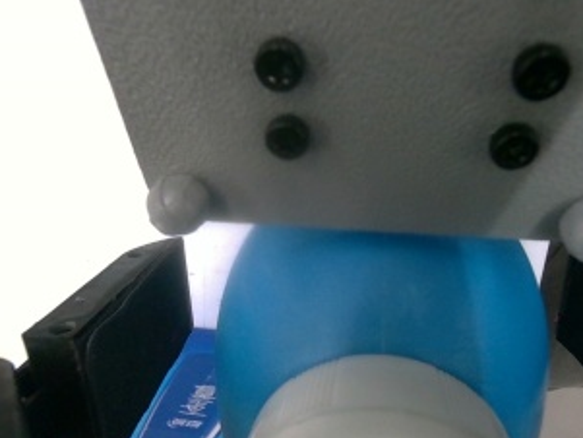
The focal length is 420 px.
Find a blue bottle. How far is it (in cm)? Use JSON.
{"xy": [425, 299], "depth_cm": 7.3}
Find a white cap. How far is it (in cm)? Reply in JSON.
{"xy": [372, 407], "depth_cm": 5.8}
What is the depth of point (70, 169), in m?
0.376
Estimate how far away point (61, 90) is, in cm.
35.8
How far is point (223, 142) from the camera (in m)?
0.060
